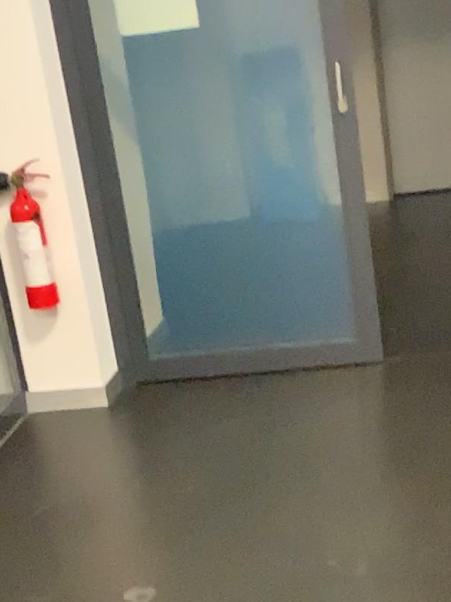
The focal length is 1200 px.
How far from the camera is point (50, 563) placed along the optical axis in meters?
3.30

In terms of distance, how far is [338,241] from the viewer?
173 inches

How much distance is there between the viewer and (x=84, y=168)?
4449mm

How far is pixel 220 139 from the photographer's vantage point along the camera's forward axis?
438 cm

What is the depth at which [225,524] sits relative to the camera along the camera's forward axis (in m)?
3.37

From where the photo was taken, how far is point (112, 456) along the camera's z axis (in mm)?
3972

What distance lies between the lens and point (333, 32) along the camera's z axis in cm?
424

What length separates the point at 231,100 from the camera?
4337 millimetres

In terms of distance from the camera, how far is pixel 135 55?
4368 mm

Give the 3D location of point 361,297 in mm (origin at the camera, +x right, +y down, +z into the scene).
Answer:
(512, -12, 4483)

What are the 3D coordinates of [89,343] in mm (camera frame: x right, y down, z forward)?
(-501, 158, 4504)
